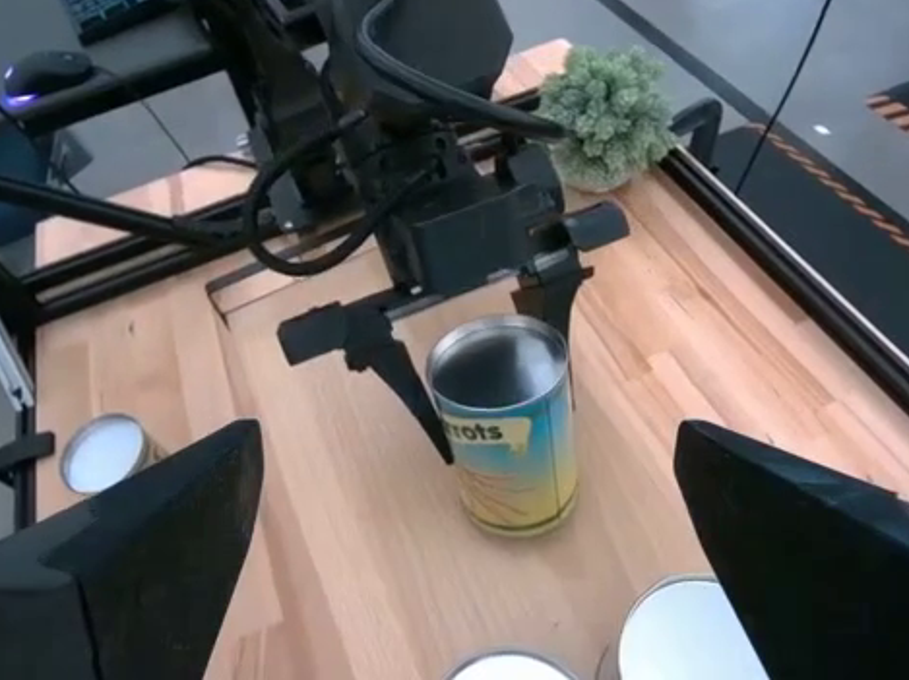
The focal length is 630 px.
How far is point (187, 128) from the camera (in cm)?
211.1
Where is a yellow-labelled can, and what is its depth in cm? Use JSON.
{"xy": [510, 448], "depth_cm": 31.3}
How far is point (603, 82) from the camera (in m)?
0.61
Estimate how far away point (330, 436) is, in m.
0.40
